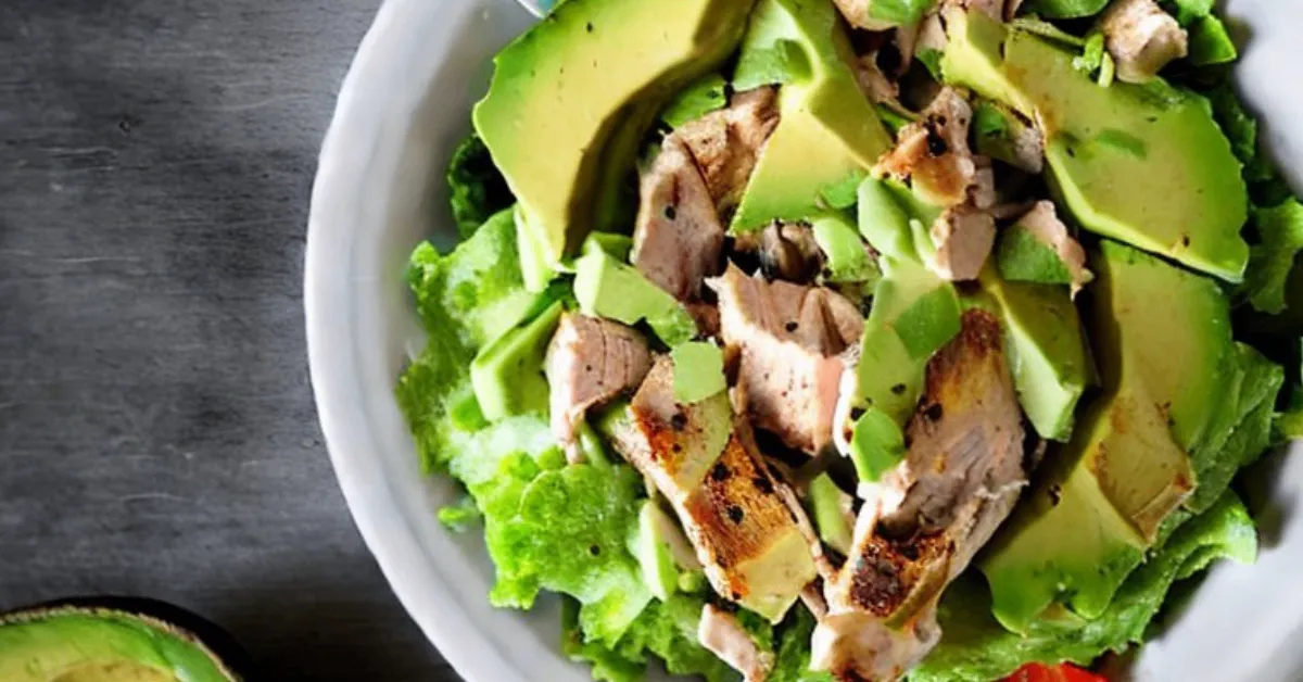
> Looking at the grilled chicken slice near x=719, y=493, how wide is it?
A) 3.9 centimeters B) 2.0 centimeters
B) 2.0 centimeters
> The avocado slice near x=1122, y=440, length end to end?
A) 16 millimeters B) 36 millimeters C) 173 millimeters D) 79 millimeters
D) 79 millimeters
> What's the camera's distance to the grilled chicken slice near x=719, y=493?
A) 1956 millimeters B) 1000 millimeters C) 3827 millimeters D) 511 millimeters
D) 511 millimeters
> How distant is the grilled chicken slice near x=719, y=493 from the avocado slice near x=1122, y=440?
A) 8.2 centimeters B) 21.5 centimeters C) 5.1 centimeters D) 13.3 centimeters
A) 8.2 centimeters
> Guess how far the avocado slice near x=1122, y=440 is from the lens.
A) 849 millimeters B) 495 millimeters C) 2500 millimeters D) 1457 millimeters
B) 495 millimeters
